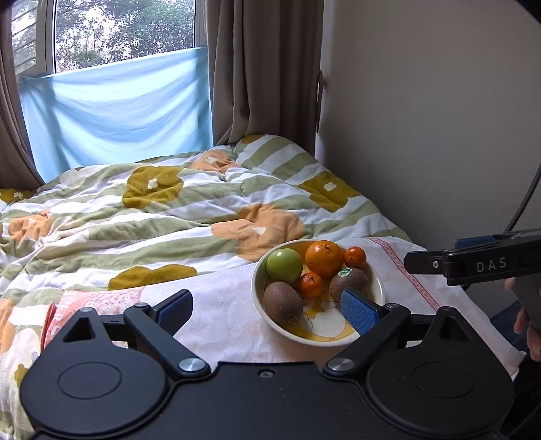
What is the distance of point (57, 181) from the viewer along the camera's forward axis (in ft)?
3.133

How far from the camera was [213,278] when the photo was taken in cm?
40.5

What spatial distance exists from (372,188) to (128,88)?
4.572ft

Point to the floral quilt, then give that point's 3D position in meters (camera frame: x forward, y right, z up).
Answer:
(169, 217), at (0.788, -0.320, 0.059)

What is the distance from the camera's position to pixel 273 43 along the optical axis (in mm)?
981

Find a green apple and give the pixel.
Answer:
(284, 266)

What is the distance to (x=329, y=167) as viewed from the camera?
140.2 cm

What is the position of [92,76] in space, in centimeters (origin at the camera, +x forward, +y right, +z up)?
(91.6, -94.8, 86.0)

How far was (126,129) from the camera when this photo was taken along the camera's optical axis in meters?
1.191

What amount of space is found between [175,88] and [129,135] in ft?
1.220

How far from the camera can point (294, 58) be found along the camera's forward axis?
111.2 centimetres

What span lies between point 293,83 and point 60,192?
1.332 meters

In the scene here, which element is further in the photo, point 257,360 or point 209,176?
point 209,176

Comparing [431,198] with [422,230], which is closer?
[431,198]

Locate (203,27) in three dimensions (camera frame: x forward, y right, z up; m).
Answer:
(0.987, -0.342, 1.120)

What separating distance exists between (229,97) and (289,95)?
13.91 inches

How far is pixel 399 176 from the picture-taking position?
0.946 meters

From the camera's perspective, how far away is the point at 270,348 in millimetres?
307

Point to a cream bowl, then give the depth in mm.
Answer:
(375, 281), 363 mm

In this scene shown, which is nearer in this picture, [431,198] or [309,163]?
[431,198]

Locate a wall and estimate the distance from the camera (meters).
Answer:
(440, 118), 0.677 meters
